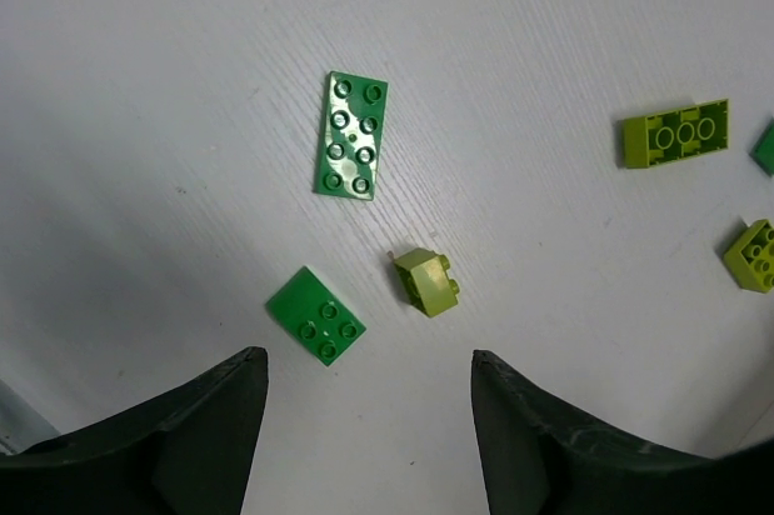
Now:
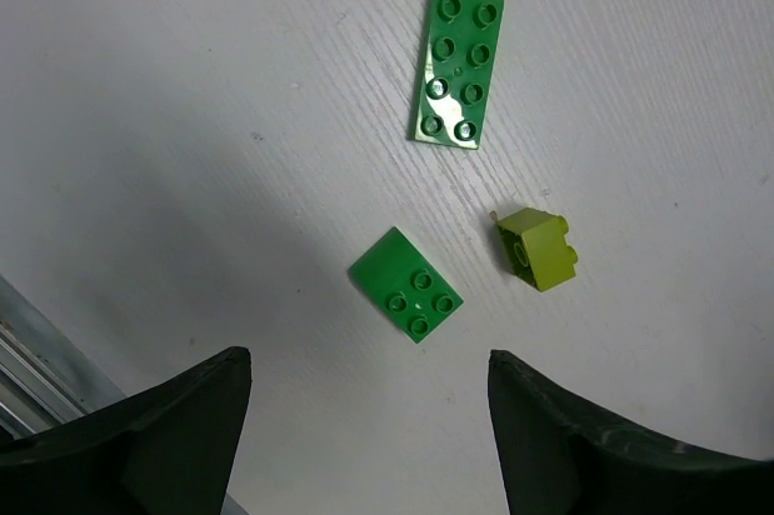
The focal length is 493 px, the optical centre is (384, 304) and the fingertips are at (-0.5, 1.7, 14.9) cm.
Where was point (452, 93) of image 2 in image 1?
[349, 155]
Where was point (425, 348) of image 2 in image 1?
[336, 370]
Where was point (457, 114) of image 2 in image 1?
[353, 172]
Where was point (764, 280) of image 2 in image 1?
[616, 304]
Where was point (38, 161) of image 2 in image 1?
out of view
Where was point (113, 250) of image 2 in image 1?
[43, 292]
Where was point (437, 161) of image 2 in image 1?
[339, 210]
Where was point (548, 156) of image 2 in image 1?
[433, 205]
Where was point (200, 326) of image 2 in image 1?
[128, 359]
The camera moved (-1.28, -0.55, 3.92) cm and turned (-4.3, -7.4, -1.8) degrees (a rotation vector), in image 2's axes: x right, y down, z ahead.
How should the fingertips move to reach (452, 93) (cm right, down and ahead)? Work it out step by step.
In image 1: (349, 155)
Lens distortion: small
Without the rotation = (349, 155) rotated by (4.3, 7.4, 1.8) degrees = (418, 114)
Parallax in x = 418 - 452 = -34 px
Pixels from centre = 418 - 384 = 34 px
Depth = (focal length · move right - pixels from centre · move ahead) / parallax = (493 · (-1.28) - 34 · 3.92) / (-34) = (-631.04 - 133.28) / (-34) = -764.32 / (-34) = 22.5 cm
Right of the camera = (x - centre x) · depth / focal length = (452 - 384) · 22.5 / 493 = 3.1 cm
Down from the camera = (y - centre y) · depth / focal length = (93 - 304) · 22.5 / 493 = -9.6 cm
From the fingertips = (right, down, depth) - fingertips = (3.1, -9.6, 22.5) - (-0.5, 1.7, 14.9) = (3.6, -11.3, 7.6) cm
Between the fingers? no
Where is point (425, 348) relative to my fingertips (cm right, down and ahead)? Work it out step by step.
In image 1: (336, 370)
Lens distortion: small
Without the rotation = (336, 370) rotated by (4.3, 7.4, 1.8) degrees = (399, 332)
Parallax in x = 399 - 425 = -26 px
Pixels from centre = 399 - 384 = 15 px
Depth = (focal length · move right - pixels from centre · move ahead) / parallax = (493 · (-1.28) - 15 · 3.92) / (-26) = (-631.04 - 58.8) / (-26) = -689.84 / (-26) = 26.5 cm
Right of the camera = (x - centre x) · depth / focal length = (425 - 384) · 26.5 / 493 = 2.2 cm
Down from the camera = (y - centre y) · depth / focal length = (348 - 304) · 26.5 / 493 = 2.4 cm
From the fingertips = (right, down, depth) - fingertips = (2.2, 2.4, 26.5) - (-0.5, 1.7, 14.9) = (2.7, 0.7, 11.6) cm
Between the fingers? no
